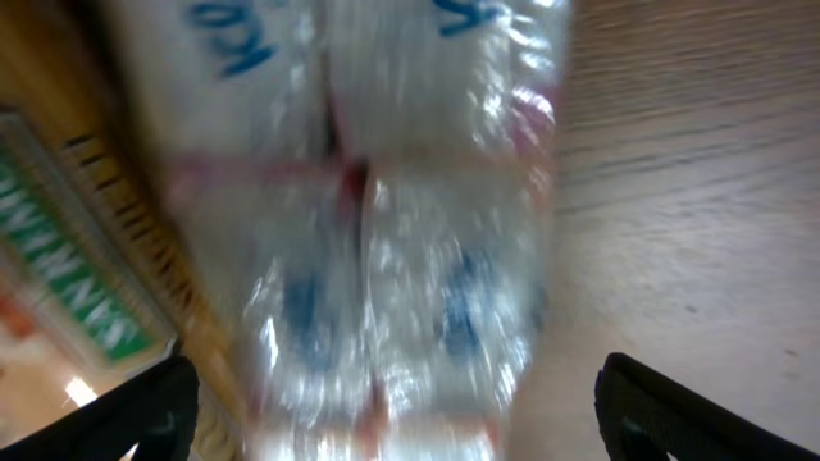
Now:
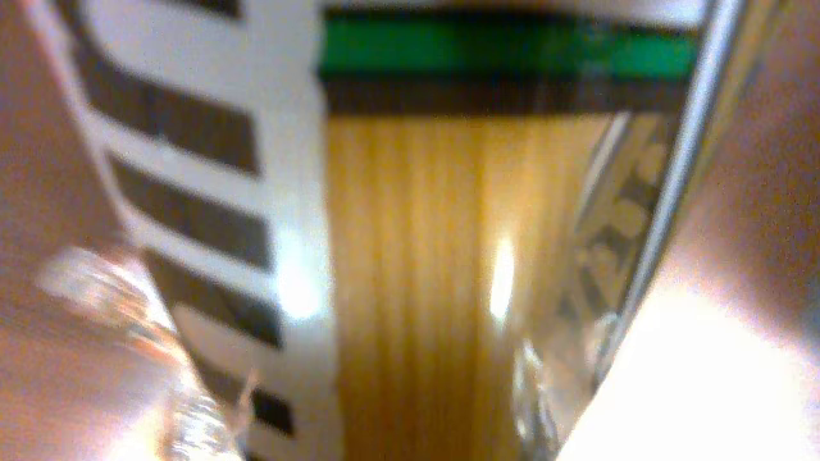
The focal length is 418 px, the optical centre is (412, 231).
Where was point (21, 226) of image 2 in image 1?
out of view
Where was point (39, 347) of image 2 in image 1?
out of view
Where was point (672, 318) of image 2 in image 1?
out of view
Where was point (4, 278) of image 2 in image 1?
out of view
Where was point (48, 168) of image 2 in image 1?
out of view
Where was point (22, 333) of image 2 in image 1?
out of view
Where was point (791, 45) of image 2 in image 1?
out of view
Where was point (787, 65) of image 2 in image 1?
out of view
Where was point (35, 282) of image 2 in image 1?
out of view
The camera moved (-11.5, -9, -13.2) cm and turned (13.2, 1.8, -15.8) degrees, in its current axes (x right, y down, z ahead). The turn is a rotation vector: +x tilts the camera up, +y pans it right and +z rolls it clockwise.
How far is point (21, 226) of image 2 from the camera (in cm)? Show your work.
Match in image 1: out of view, so can't triangulate
Depth by eye ≈ 24.4 cm
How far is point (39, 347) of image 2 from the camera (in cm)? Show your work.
Match in image 1: out of view, so can't triangulate
Depth by eye ≈ 26.4 cm
